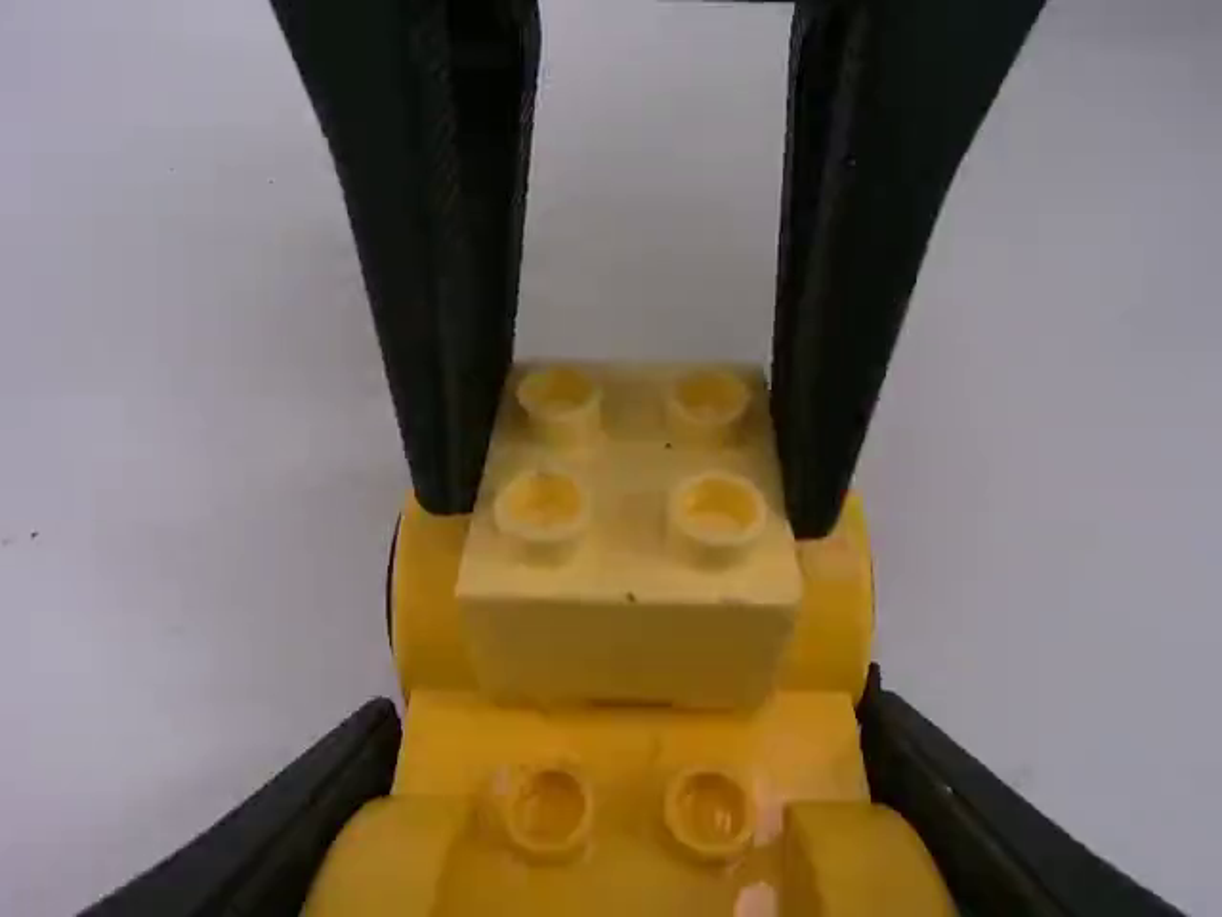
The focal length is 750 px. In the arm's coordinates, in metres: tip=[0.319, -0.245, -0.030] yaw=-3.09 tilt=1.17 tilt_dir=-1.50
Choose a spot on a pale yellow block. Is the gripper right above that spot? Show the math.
Pale yellow block: at (631, 623)
Spot straight below the gripper: (631, 736)
Error right in the image ≈ 0.001 m
Error up in the image ≈ -0.002 m
Image right, in the arm's axes = (cos(yaw), sin(yaw)) = (cos(-3.09), sin(-3.09)) = (-0.999, -0.052)
Image up, in the arm's axes = (-sin(yaw), cos(yaw)) = (0.052, -0.999)
Move = error right · image right + error up · image up = 0.001 · (-0.999, -0.052) + (-0.002) · (0.052, -0.999) = (-0.001, 0.002) m
Goal = tip + move = (0.319, -0.245) + (-0.001, 0.002) = (0.318, -0.243) m
Distance to move = √((-0.001)² + 0.002²) = 0.002 m
Lined up (within 0.02 m)? 0.002 < 0.02, so yes
